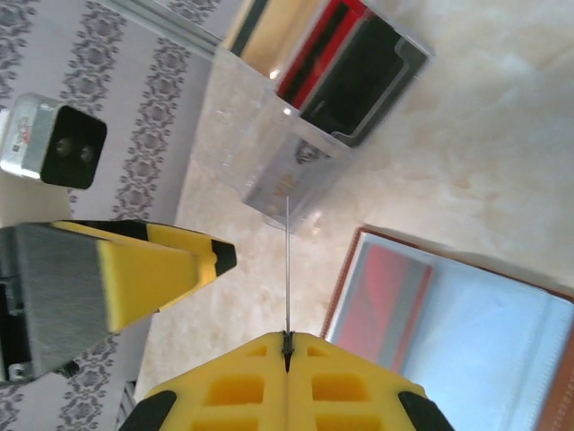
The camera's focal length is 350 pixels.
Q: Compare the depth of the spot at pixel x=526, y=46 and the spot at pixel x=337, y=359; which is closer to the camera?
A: The spot at pixel x=337, y=359.
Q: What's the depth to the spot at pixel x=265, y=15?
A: Approx. 29.6 centimetres.
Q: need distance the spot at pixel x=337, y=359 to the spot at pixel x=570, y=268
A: Approx. 15.5 centimetres.
